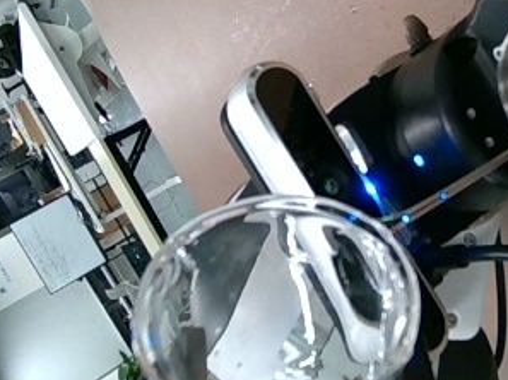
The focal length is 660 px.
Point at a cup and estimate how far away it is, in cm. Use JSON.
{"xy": [276, 317], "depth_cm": 15.5}
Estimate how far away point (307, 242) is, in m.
0.157
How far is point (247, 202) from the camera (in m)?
0.158
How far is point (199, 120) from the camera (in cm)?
94.3
